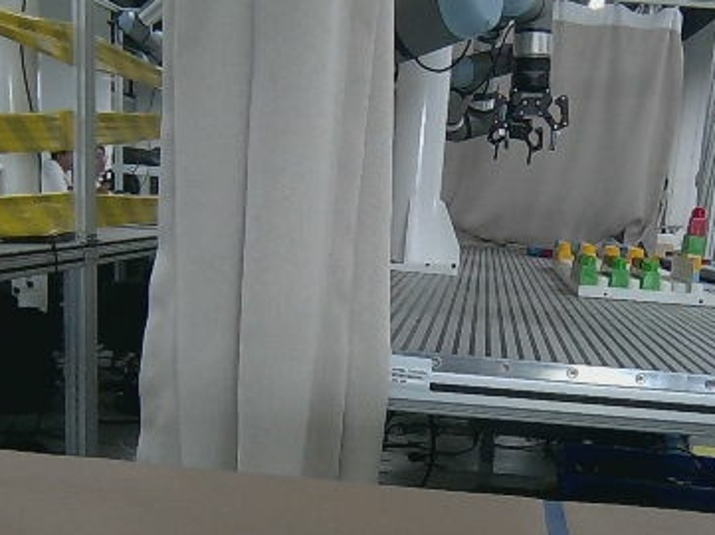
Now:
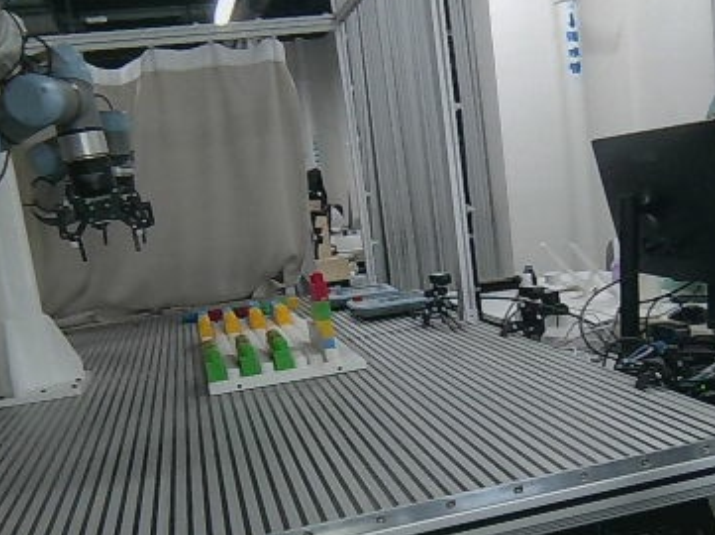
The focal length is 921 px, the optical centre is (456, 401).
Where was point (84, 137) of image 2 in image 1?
[536, 37]
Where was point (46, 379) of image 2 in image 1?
[431, 256]
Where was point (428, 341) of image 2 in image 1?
out of view
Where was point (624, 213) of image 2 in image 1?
out of view
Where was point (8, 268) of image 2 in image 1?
[425, 152]
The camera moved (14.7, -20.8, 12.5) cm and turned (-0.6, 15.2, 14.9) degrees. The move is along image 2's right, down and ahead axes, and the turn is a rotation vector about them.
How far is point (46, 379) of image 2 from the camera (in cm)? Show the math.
Same point in image 1: (431, 256)
Lens distortion: small
Corrected for the turn = (431, 256) rotated by (0.6, -15.2, -14.9) degrees = (141, 283)
Parallax in y = 283 − 379 = -96 px
Pixels from centre = 283 − 401 = -118 px
Depth = (focal length × move down − pixels from centre × move ahead) / parallax = (921 × (-20.8) − (-118) × 12.5) / (-96) = (-19156.8 − (-1475)) / (-96) = -17681.8 / (-96) = 184.2 cm
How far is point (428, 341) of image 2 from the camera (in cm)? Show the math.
Same point in image 1: out of view, so can't triangulate
Depth by eye ≈ 197.8 cm
